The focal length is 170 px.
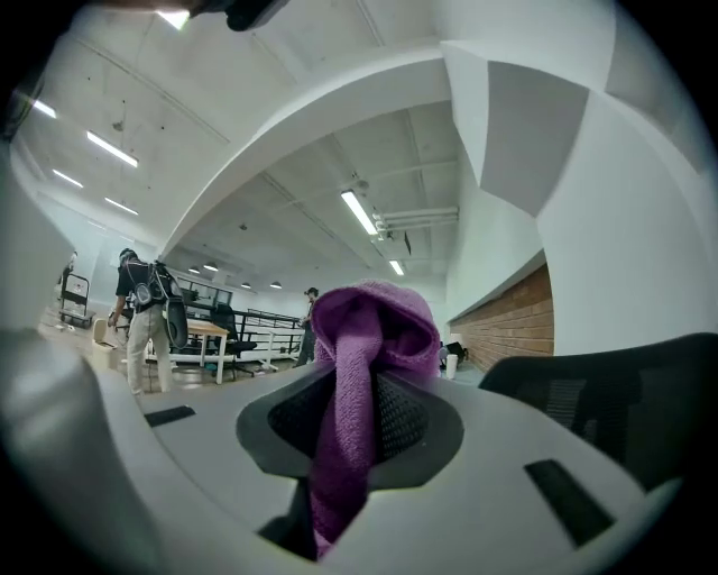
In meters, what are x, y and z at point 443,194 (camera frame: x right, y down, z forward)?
(1.339, -1.321, 2.213)

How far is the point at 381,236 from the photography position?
321.9 centimetres

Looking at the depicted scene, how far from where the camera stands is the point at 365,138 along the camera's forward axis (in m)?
1.708

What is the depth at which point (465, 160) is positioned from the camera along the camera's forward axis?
51.47 inches

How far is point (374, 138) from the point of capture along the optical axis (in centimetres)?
169.3

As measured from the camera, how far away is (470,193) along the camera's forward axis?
135.4cm

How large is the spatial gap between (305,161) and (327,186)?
0.584 m

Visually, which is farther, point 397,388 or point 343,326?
point 343,326

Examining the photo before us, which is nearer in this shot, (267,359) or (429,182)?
(429,182)

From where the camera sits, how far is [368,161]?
203.9cm

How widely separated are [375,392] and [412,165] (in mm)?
2601

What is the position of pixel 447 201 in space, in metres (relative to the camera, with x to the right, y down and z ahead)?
(1.449, -1.273, 2.320)

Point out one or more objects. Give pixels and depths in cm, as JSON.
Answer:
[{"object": "purple cloth", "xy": [357, 361], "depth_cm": 8.7}]

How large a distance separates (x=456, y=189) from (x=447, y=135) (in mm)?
849

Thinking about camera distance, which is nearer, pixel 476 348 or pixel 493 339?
pixel 493 339

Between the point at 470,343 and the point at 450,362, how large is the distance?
1.140 m

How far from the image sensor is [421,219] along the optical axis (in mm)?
2484

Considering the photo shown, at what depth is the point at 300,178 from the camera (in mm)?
2466
